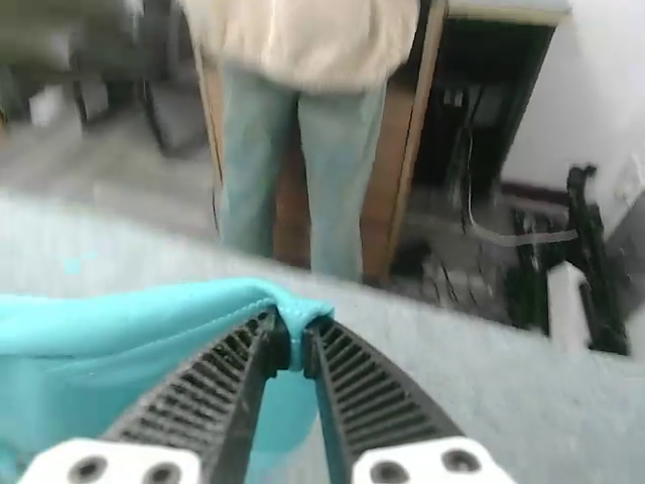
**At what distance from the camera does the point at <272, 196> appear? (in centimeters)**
111.7 cm

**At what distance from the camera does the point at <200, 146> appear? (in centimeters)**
192.9 cm

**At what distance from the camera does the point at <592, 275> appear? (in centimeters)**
122.6 cm

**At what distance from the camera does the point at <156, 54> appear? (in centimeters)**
177.8 cm

